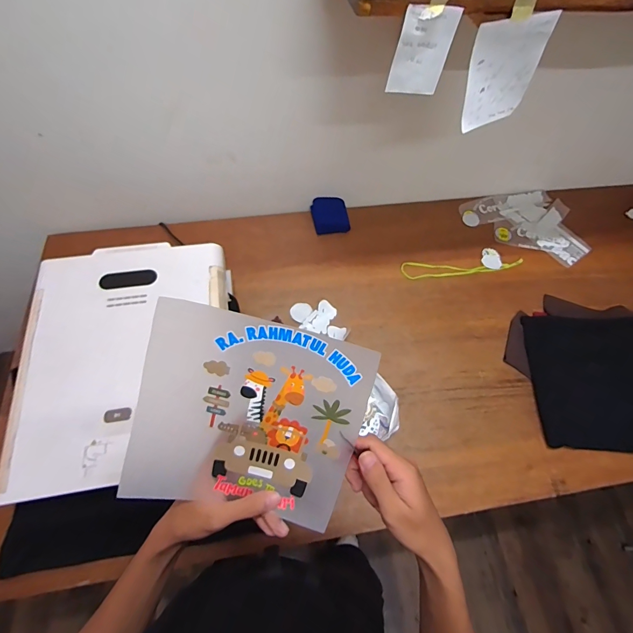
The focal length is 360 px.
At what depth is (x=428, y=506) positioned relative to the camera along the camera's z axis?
341mm

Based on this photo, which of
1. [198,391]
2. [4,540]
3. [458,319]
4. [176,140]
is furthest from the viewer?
[458,319]

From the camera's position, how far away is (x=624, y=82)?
41.68 inches

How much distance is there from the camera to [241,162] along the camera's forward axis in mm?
1013

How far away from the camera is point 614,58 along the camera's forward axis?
1.009 m

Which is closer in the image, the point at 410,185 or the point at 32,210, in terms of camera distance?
the point at 410,185

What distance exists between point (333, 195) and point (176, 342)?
36.75 inches

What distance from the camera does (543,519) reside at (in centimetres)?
150.0

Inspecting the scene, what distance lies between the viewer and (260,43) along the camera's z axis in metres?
0.818

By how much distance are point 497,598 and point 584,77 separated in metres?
1.805

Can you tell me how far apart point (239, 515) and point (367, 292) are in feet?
2.501

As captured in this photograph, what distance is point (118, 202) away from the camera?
3.370 feet

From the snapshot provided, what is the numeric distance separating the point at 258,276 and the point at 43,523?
2.340 feet

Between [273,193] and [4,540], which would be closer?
[4,540]

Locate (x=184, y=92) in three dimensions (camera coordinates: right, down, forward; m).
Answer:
(-0.302, -0.512, 0.813)

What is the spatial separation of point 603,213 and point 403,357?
94.4 centimetres

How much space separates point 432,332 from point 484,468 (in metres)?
0.348

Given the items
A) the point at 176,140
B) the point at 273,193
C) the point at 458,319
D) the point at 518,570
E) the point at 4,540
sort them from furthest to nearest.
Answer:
the point at 518,570 > the point at 273,193 > the point at 458,319 > the point at 176,140 > the point at 4,540

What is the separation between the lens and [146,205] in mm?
1034

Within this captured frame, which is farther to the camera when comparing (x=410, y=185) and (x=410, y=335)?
(x=410, y=185)

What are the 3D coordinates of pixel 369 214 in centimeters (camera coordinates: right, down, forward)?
(17.4, -33.5, 117.1)

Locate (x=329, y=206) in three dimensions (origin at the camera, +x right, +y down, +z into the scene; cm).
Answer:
(4.2, -34.9, 113.7)

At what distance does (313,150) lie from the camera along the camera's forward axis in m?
1.049
